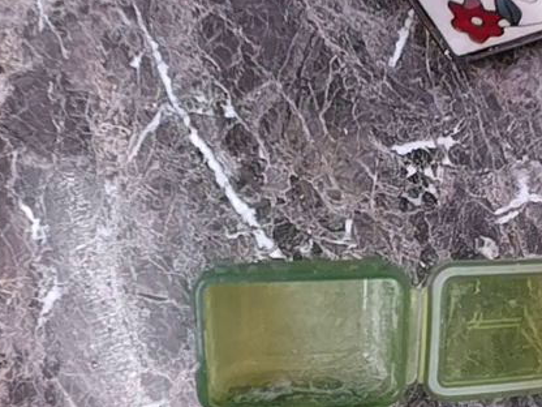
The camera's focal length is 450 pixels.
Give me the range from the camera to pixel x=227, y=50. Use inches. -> 10.3 inches
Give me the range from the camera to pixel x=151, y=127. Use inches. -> 10.0 inches
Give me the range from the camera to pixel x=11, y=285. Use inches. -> 9.4 inches
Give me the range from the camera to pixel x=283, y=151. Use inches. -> 9.8 inches
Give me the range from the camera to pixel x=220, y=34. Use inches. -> 10.4 inches
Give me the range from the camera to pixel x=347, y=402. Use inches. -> 3.2 inches
